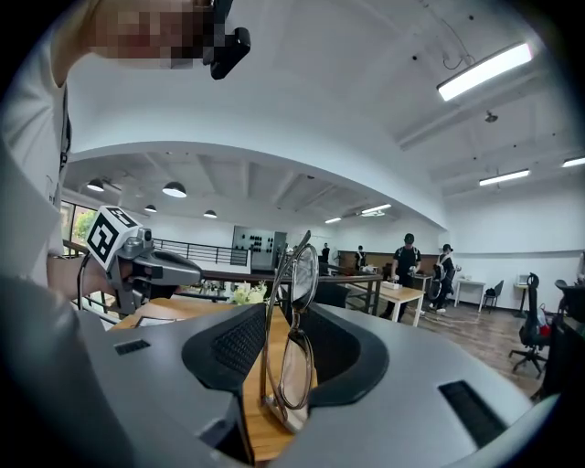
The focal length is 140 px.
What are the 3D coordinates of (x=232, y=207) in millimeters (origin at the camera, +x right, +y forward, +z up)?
(-2752, 6406, 1290)

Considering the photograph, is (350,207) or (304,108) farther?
(350,207)

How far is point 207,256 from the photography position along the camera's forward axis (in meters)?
6.02

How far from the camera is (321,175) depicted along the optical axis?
5.027 ft

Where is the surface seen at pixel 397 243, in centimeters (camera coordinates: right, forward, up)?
(406.7, 447.3, -34.4)

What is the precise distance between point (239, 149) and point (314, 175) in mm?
881

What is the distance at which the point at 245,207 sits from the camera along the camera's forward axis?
660.3cm

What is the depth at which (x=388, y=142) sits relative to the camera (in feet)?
6.49

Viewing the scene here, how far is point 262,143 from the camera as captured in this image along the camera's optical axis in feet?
4.04

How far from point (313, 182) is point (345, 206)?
2.19 m

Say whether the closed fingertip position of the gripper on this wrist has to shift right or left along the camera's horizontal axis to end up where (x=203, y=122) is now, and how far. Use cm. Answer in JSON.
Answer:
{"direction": "left", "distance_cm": 87.6}

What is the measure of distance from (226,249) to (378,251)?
6.85 metres

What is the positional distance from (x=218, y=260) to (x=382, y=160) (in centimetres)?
700.5

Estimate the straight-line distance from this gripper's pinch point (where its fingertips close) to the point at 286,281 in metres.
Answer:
1.24

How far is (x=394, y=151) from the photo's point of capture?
202.2cm

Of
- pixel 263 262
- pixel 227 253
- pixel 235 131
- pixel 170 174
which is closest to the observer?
pixel 235 131

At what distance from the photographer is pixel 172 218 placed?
5566mm

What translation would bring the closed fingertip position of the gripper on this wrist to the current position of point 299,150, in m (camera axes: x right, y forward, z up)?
(0.114, 1.248, 0.956)

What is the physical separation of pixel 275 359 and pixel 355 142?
246.1cm

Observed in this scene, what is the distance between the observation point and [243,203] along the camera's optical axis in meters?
6.57

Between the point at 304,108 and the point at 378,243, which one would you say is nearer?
the point at 304,108

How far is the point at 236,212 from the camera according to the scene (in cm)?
647.2

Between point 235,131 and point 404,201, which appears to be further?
point 404,201

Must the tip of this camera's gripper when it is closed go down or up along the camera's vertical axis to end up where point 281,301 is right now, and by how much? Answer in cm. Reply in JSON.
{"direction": "down", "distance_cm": 59.5}

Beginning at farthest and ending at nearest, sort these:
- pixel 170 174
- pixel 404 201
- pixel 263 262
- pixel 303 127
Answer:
pixel 263 262, pixel 170 174, pixel 404 201, pixel 303 127

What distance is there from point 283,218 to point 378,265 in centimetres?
496.0

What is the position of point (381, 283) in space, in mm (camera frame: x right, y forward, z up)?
(1699, 2207, -909)
